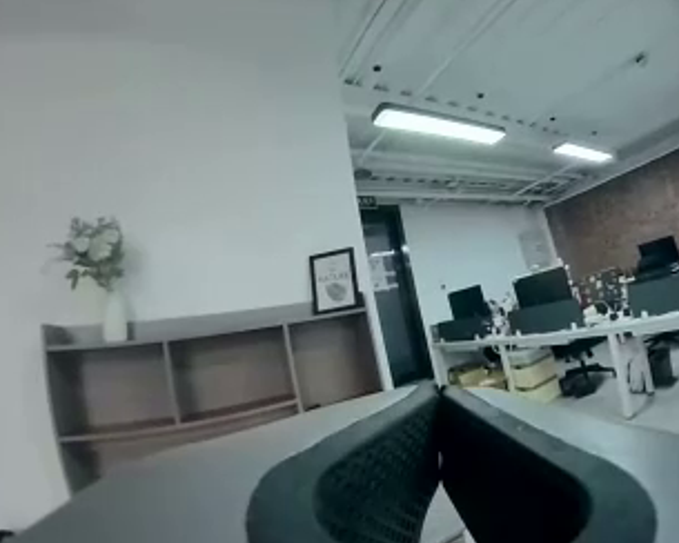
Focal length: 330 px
**What's the distance from my viewpoint to the low open shelf at pixel (217,381)?**
3.4 feet

**What's the distance from my viewpoint to the spot at (277,328)?**
3.6 feet

**What's the distance from my viewpoint to the spot at (528,283)?**
9.4 feet

**What's the distance from my viewpoint to the spot at (270,165)?**
4.0 feet

